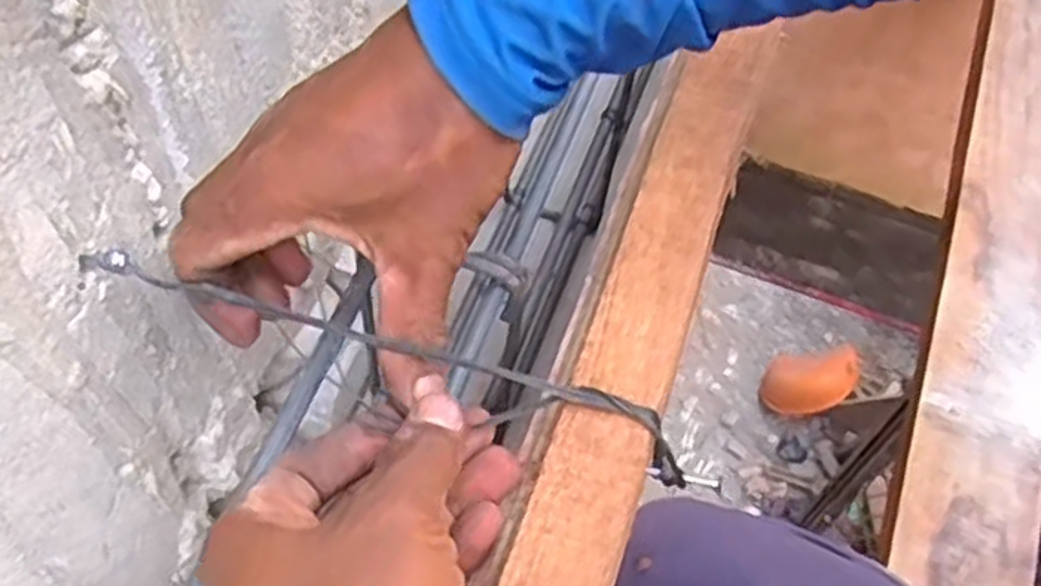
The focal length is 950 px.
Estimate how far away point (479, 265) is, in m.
0.310
